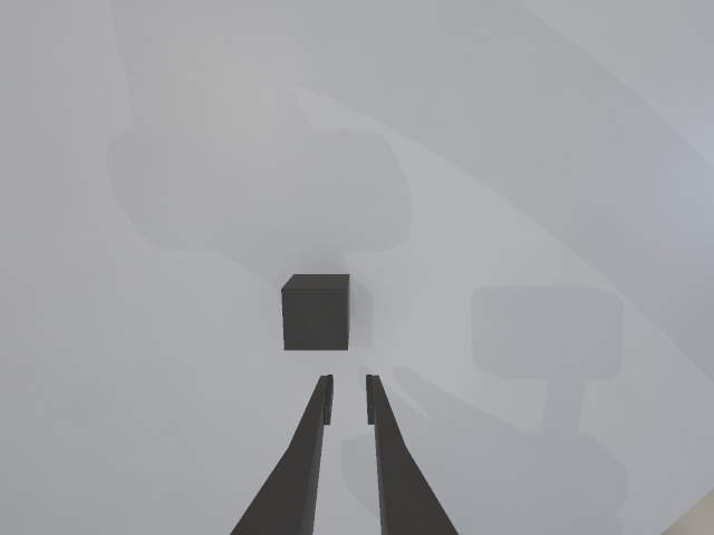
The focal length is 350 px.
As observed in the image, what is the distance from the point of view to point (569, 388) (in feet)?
0.608

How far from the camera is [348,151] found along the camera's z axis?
162 millimetres

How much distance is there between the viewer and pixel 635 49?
5.98 inches

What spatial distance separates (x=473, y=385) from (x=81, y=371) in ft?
0.692

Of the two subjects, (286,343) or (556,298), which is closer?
(286,343)

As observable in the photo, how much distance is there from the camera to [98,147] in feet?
0.534

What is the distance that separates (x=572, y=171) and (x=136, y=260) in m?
0.217

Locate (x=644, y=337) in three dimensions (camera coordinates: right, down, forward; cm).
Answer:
(14.9, 3.6, 17.9)

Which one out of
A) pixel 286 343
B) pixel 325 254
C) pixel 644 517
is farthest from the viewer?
pixel 644 517

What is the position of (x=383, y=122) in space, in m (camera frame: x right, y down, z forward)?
(0.012, -0.067, 0.159)

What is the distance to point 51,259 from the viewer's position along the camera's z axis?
0.571 ft

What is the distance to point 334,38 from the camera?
152 millimetres

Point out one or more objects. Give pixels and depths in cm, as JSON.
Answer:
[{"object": "block", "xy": [316, 312], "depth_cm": 14.9}]

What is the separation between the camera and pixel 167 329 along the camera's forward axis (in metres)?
0.181

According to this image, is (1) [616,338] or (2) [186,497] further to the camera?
(2) [186,497]

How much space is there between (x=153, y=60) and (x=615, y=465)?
1.033 feet

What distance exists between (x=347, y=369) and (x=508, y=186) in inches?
4.81

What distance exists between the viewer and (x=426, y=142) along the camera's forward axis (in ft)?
0.527
